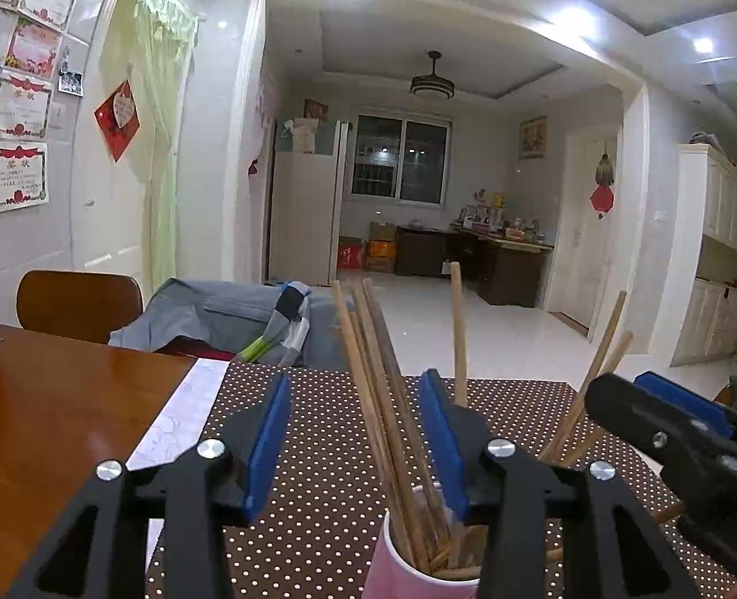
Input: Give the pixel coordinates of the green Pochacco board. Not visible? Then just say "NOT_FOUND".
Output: NOT_FOUND
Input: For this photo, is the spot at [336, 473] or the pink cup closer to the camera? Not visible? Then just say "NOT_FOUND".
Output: The pink cup is in front.
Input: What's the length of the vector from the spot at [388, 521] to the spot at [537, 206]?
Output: Around 4242 mm, point to point.
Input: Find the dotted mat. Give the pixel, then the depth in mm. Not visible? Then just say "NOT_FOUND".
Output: [304, 540], 247 mm
